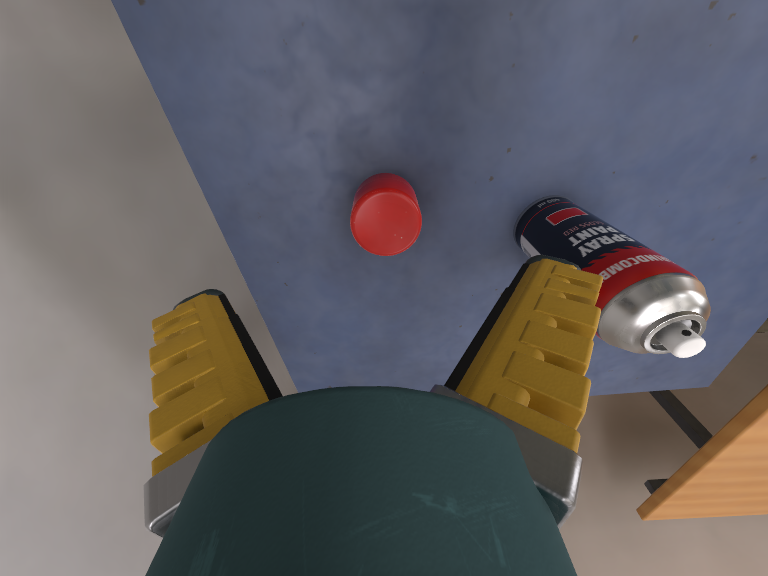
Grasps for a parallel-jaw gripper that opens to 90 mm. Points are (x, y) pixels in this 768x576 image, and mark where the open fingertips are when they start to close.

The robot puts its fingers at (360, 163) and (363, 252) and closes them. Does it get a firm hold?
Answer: Yes

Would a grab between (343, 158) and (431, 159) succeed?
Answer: No

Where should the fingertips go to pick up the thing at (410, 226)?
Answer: [[342, 213], [429, 209]]

